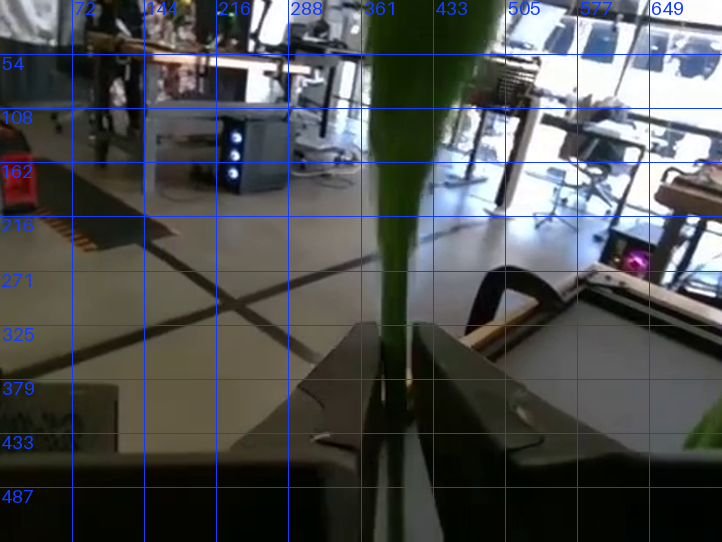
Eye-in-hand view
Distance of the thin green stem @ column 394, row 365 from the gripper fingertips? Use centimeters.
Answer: 1.3
